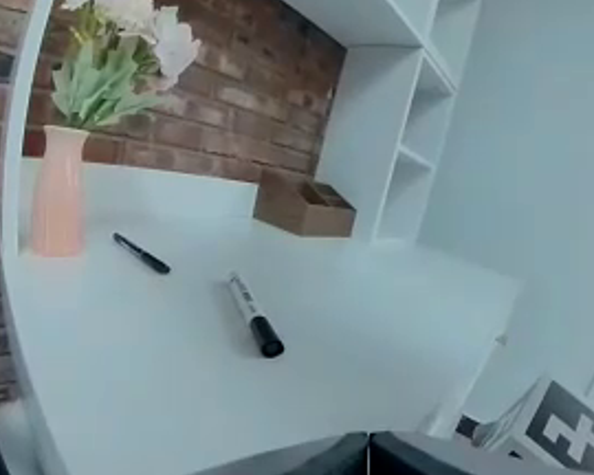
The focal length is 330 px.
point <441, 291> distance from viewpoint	21.1 inches
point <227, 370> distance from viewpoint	8.4 inches
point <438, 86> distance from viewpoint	36.0 inches
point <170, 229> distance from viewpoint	21.4 inches
